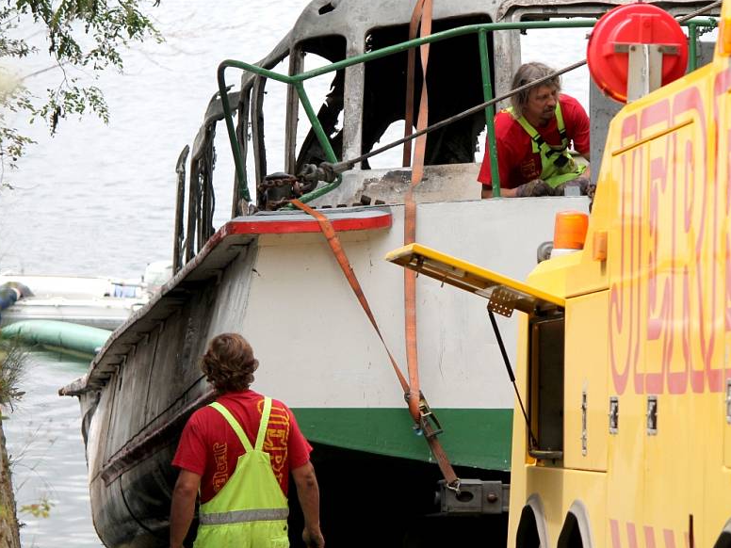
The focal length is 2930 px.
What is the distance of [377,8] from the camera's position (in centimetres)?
1939

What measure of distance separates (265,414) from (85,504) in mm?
33779

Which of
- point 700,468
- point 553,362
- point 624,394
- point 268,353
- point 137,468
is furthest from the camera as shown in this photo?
point 137,468

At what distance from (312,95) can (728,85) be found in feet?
43.7

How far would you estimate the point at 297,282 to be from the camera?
51.7 feet

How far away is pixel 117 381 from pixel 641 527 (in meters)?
18.2

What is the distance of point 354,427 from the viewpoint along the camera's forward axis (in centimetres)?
1561

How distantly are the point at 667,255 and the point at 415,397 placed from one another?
24.3ft

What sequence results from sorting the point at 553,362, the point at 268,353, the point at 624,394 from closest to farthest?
the point at 624,394 < the point at 553,362 < the point at 268,353

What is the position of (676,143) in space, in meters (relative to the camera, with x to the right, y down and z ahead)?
(0.87, -0.36, 8.17)

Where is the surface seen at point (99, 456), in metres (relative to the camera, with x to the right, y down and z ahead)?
(-2.48, 1.70, 27.36)

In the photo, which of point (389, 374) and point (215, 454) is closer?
point (215, 454)

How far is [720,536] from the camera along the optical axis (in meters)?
6.98

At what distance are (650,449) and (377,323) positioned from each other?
298 inches

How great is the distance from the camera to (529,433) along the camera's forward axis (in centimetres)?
1163

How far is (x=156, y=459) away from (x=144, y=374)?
2897mm

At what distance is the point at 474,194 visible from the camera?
18.2 metres

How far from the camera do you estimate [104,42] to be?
23609mm

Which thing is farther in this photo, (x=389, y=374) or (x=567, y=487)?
(x=389, y=374)

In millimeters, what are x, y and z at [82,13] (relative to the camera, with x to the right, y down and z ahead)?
(-1925, -1771, 19937)

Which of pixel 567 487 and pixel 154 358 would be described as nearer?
pixel 567 487

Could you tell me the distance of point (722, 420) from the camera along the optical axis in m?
7.06

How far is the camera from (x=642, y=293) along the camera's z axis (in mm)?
8555
